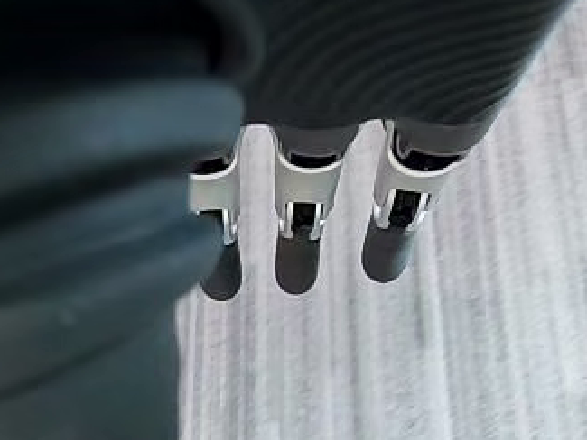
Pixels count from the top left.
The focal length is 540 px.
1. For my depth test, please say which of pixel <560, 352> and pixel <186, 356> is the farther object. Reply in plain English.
Between pixel <560, 352> and pixel <186, 356>, the more distant from the lens is pixel <186, 356>.
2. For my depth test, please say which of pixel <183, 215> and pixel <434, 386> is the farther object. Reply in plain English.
Between pixel <183, 215> and pixel <434, 386>, the more distant from the lens is pixel <434, 386>.
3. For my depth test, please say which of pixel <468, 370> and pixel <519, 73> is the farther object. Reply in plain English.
Between pixel <468, 370> and pixel <519, 73>, the more distant from the lens is pixel <468, 370>.
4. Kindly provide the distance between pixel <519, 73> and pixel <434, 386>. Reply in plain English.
Between pixel <519, 73> and pixel <434, 386>, the distance is 557 mm.
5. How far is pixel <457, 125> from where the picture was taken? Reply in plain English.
The depth of pixel <457, 125> is 102 mm.
